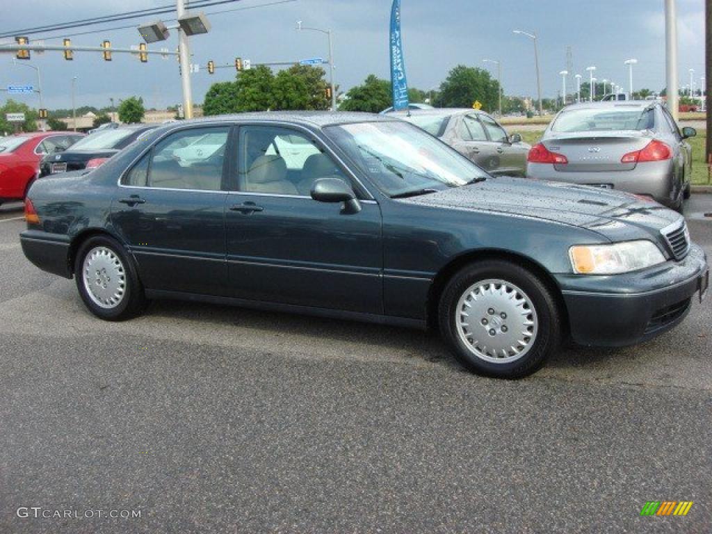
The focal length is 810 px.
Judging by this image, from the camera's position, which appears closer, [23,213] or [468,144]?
[468,144]

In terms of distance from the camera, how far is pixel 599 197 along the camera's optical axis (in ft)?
16.7

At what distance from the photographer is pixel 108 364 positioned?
5098 mm

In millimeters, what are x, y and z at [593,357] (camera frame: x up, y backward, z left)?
(-539, -4828, -1410)

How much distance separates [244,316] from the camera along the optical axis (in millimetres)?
6152

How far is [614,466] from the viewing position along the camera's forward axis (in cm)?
341

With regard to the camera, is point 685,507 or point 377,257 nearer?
point 685,507

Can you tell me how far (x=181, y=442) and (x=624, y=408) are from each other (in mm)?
2165

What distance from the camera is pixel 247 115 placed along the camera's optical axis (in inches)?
224

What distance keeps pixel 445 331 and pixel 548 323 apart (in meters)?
0.61

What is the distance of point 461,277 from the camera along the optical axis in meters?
4.54

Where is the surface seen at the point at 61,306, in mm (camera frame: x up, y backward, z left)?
(-330, -6707, 2430)

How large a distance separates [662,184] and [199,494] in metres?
7.08

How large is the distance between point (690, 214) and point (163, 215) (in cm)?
769

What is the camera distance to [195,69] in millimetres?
41188

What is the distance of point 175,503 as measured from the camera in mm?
3244

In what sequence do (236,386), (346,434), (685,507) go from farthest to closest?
(236,386) > (346,434) > (685,507)

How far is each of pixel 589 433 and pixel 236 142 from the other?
3049mm

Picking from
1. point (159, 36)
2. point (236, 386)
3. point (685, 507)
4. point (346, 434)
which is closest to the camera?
point (685, 507)

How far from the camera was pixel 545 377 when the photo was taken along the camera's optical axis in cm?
451

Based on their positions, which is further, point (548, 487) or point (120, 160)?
point (120, 160)

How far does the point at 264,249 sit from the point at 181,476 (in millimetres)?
2033

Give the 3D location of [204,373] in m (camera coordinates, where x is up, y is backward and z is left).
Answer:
(-0.64, -4.85, 0.90)
